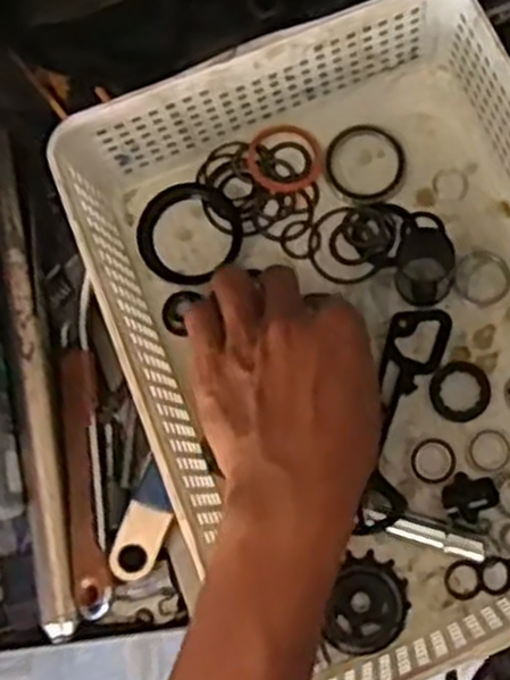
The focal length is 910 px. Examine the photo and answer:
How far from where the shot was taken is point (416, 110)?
0.553 meters

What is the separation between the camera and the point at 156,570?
544 millimetres

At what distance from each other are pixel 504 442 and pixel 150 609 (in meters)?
0.231

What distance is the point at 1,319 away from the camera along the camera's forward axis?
1.860ft

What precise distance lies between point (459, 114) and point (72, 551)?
0.347 meters

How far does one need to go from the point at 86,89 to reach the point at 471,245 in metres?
0.263

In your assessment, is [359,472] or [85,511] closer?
[359,472]

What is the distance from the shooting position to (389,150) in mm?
548

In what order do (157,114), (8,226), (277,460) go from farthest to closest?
(8,226) → (157,114) → (277,460)

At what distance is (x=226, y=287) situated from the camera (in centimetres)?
46.5

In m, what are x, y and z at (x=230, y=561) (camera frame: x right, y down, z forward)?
(-0.009, 0.094, 0.400)

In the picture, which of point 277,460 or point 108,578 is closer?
point 277,460

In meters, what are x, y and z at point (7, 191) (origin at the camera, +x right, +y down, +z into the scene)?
(-0.144, -0.090, 0.569)

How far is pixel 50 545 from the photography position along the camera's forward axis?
557 millimetres

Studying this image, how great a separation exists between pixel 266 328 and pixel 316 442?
0.207 feet

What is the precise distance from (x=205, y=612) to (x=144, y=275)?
220mm

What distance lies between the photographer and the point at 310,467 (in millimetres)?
409

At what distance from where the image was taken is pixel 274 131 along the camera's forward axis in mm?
560

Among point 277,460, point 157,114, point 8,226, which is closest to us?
point 277,460

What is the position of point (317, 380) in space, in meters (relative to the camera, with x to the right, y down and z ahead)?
(0.030, 0.018, 0.421)

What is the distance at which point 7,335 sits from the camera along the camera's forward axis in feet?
1.854

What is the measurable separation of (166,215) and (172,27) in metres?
0.125
